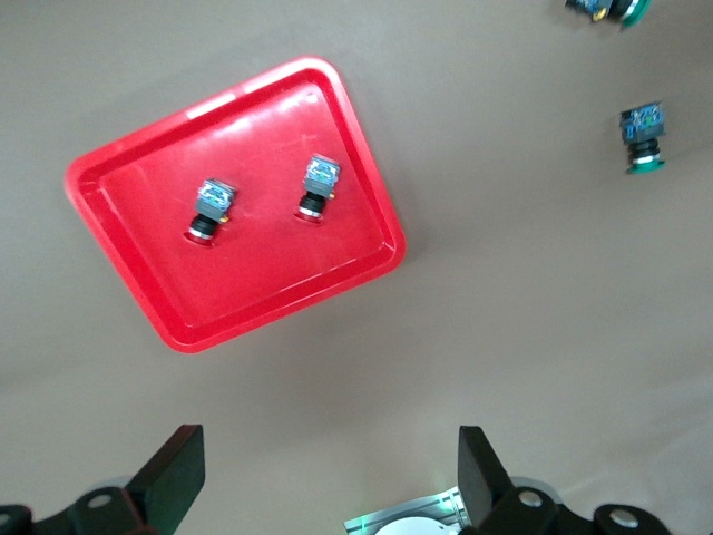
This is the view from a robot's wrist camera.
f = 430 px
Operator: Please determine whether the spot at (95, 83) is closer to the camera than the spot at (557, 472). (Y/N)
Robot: Y
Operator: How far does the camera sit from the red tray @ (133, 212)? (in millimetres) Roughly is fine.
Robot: about 516 millimeters
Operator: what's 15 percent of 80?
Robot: 15 percent of 80 is 12.
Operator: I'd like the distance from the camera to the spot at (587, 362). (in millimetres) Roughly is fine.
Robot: about 636 millimeters
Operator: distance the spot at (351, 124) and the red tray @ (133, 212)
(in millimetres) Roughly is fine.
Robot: about 281 millimeters
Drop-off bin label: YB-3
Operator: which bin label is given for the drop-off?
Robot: YB-3
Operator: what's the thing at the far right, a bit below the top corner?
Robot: It's a small component with a blue circuit board, a black cylindrical body and a green end.
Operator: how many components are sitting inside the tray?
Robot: Two
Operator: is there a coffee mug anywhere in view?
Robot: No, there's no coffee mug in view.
